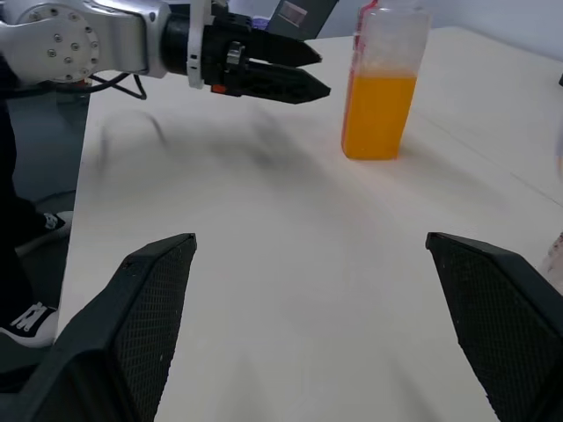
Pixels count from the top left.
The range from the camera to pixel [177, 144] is 36.1 centimetres.
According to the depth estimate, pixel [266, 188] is 30.6 centimetres from the camera.
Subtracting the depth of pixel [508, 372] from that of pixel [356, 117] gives 24.4 centimetres.
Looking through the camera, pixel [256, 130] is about 38.5 centimetres away.
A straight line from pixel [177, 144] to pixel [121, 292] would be 31.6 centimetres long.
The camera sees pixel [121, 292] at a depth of 6.6 centimetres.
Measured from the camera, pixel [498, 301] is 7.1 centimetres away.
